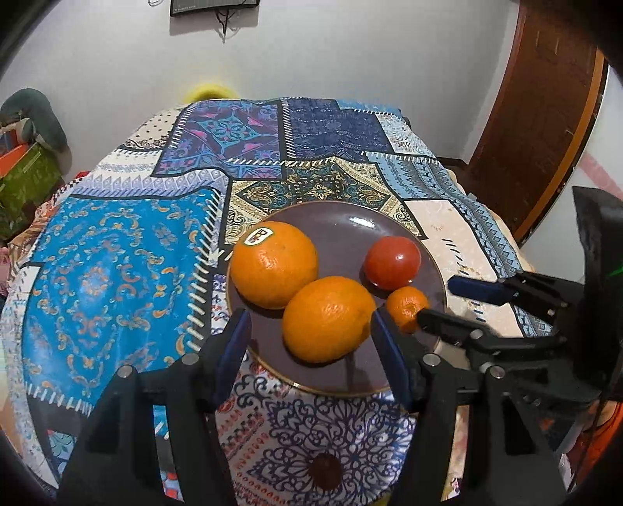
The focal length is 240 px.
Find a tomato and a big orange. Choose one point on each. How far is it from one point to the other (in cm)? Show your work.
Tomato: at (392, 260), depth ~ 18.5 cm
Big orange: at (273, 259), depth ~ 15.8 cm
Offset across the image ~ 9.0 cm
Depth offset = 18.5 - 15.8 = 2.7 cm
Total distance = sqrt(offset across the image**2 + depth offset**2) = sqrt(9.0**2 + 2.7**2) = 9.4 cm
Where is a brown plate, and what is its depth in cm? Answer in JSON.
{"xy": [342, 231], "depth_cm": 24.9}
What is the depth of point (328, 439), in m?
0.128
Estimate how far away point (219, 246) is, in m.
0.224
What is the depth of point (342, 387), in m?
0.147
